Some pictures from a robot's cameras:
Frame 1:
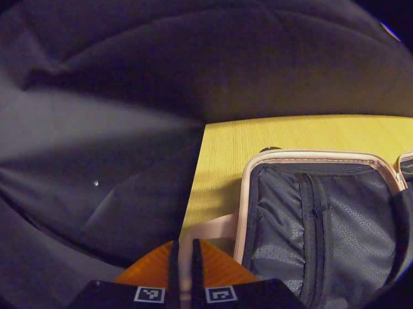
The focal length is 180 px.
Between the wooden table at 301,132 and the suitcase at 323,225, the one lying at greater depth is the wooden table.
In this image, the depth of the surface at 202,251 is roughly 11.1 cm.
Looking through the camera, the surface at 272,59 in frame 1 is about 21.1 cm away.
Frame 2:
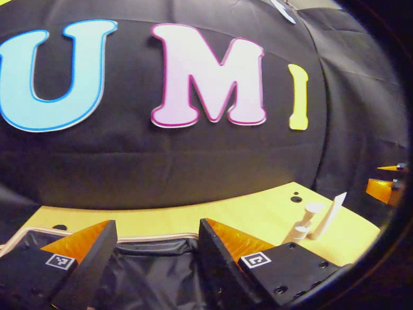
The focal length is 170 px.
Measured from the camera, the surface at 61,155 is 29.1 cm away.
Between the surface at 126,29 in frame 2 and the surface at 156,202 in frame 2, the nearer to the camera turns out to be the surface at 126,29 in frame 2.
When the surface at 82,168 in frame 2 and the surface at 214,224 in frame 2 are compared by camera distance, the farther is the surface at 82,168 in frame 2.
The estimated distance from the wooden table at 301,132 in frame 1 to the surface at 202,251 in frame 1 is 29.7 cm.
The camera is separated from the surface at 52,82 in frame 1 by 19.4 cm.
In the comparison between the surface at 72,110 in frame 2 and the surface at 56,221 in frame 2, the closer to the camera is the surface at 72,110 in frame 2.
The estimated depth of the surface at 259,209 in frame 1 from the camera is 17.6 cm.
